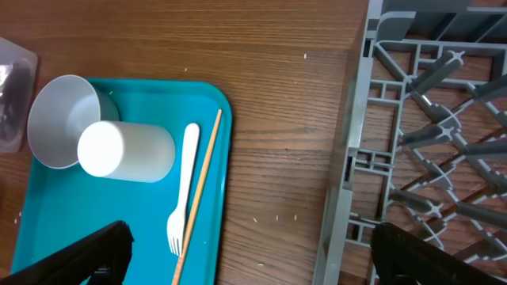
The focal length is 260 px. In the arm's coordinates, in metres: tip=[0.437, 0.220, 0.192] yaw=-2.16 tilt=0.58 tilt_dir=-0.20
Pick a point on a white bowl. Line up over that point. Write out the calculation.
White bowl: pixel (71, 106)
Where the gripper would land: (295, 191)
Error right in the picture ≈ -0.312 m
Error up in the picture ≈ 0.111 m
Picture right, in the arm's axes = (cos(yaw), sin(yaw)) = (cos(-2.16), sin(-2.16)) = (-0.556, -0.831)
Picture up, in the arm's axes = (-sin(yaw), cos(yaw)) = (0.831, -0.556)
Move = error right · picture right + error up · picture up = -0.312 · (-0.556, -0.831) + 0.111 · (0.831, -0.556) = (0.266, 0.198) m
New position = tip + move = (0.437, 0.220) + (0.266, 0.198) = (0.703, 0.418) m
Length of the move = √(0.266² + 0.198²) = 0.332 m
Lined up before moving (within 0.02 m)? 0.332 ≥ 0.02, so no
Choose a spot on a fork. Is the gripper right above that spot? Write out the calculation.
Fork: pixel (177, 218)
Where the gripper would land: (295, 191)
Error right in the picture ≈ -0.135 m
Error up in the picture ≈ -0.034 m
Picture right, in the arm's axes = (cos(yaw), sin(yaw)) = (cos(-2.16), sin(-2.16)) = (-0.556, -0.831)
Picture up, in the arm's axes = (-sin(yaw), cos(yaw)) = (0.831, -0.556)
Move = error right · picture right + error up · picture up = -0.135 · (-0.556, -0.831) + (-0.034) · (0.831, -0.556) = (0.047, 0.131) m
New position = tip + move = (0.437, 0.220) + (0.047, 0.131) = (0.484, 0.351) m
Length of the move = √(0.047² + 0.131²) = 0.139 m
Lined up (within 0.02 m)? 0.139 ≥ 0.02, so no
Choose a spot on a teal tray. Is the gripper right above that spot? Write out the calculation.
Teal tray: pixel (76, 202)
Where the gripper would land: (295, 191)
Error right in the picture ≈ -0.304 m
Error up in the picture ≈ -0.024 m
Picture right, in the arm's axes = (cos(yaw), sin(yaw)) = (cos(-2.16), sin(-2.16)) = (-0.556, -0.831)
Picture up, in the arm's axes = (-sin(yaw), cos(yaw)) = (0.831, -0.556)
Move = error right · picture right + error up · picture up = -0.304 · (-0.556, -0.831) + (-0.024) · (0.831, -0.556) = (0.149, 0.266) m
New position = tip + move = (0.437, 0.220) + (0.149, 0.266) = (0.586, 0.486) m
Length of the move = √(0.149² + 0.266²) = 0.305 m
Lined up (within 0.02 m)? 0.305 ≥ 0.02, so no
